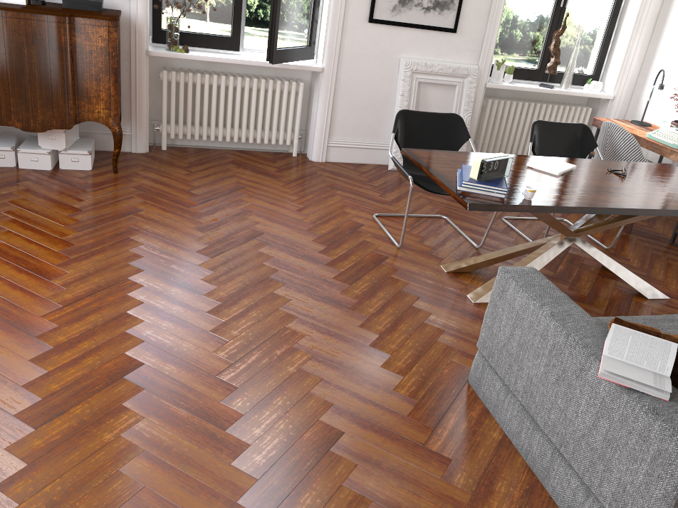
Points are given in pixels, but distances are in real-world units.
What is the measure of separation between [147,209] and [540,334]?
3.07 meters

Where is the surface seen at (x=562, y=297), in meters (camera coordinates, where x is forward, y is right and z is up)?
(2.67, 0.95, -0.18)

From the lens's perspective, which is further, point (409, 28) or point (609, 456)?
point (409, 28)

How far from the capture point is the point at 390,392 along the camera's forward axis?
117 inches

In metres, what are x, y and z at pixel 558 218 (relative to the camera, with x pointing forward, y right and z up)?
(5.59, 1.95, 0.31)

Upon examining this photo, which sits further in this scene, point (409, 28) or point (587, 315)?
point (409, 28)

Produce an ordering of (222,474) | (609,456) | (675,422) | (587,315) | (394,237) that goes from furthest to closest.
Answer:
(394,237) → (587,315) → (222,474) → (609,456) → (675,422)

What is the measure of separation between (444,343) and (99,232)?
2340mm

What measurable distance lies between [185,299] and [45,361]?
837 mm

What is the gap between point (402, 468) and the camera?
99.7 inches

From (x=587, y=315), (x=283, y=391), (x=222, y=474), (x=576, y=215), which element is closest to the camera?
(x=222, y=474)

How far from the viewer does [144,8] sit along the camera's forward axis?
17.3 ft

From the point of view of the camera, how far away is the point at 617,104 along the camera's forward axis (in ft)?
22.5

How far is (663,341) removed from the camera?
7.30 ft

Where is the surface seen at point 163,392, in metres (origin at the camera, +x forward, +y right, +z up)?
(2.77, -0.77, -0.61)

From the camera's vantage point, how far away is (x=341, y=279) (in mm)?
3989

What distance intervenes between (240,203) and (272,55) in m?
1.39

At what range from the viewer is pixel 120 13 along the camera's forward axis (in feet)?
16.2

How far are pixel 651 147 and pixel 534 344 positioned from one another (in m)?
3.80

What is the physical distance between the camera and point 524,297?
269 centimetres

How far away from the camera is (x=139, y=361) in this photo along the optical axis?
2.95 metres

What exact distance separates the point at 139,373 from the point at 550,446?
180 cm

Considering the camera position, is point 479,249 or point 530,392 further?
point 479,249
